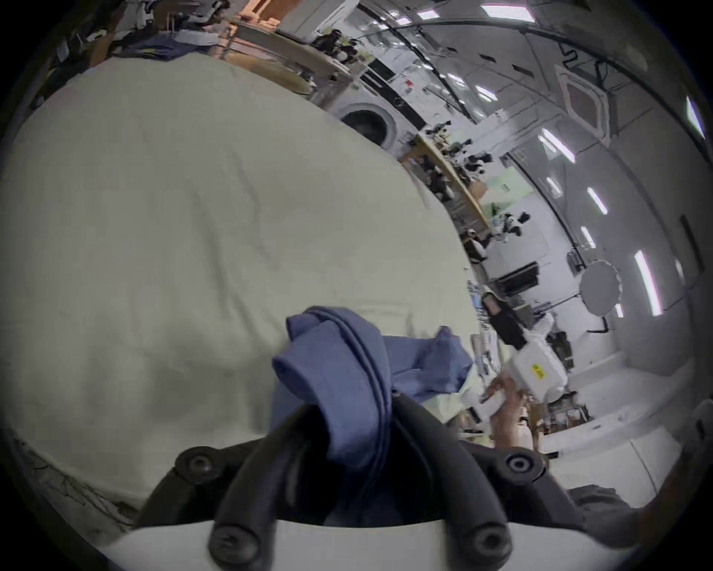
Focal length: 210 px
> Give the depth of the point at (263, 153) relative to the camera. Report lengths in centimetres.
about 34.2 centimetres
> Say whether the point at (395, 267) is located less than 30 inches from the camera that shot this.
yes
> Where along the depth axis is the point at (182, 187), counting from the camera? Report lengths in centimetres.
about 20.5 centimetres
